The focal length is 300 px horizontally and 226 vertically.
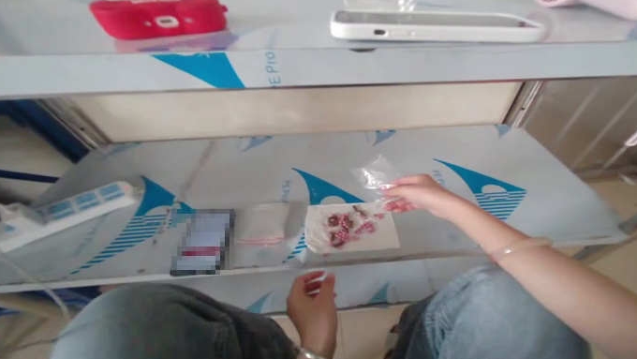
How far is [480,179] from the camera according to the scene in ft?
2.079

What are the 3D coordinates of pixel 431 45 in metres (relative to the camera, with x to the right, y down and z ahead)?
(0.077, -0.122, 0.188)

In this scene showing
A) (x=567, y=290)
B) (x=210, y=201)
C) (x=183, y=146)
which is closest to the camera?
(x=567, y=290)

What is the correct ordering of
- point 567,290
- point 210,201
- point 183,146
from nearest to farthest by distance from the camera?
point 567,290 < point 210,201 < point 183,146

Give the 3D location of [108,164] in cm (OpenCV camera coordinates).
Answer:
(-50.8, -5.3, 81.5)

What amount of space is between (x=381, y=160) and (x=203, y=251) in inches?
15.10

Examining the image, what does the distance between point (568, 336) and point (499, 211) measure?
0.369 m

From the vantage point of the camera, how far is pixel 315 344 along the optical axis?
33.3 cm

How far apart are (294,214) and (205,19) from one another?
463 mm

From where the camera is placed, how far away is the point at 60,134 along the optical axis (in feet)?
2.722

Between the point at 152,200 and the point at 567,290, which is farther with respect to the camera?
the point at 152,200

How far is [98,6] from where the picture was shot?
0.218m

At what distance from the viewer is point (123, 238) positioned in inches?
24.49

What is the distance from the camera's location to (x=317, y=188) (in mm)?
678

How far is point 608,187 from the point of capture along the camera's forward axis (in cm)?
124.5

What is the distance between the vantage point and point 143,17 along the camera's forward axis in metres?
0.220

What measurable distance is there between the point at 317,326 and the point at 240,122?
677mm

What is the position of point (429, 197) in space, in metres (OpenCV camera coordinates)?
(0.141, 0.030, 0.364)

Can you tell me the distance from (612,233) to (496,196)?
20.7cm

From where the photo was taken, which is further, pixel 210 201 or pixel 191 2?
pixel 210 201

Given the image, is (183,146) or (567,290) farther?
(183,146)

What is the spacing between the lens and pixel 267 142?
2.748 ft

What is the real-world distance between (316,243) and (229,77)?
43.6cm
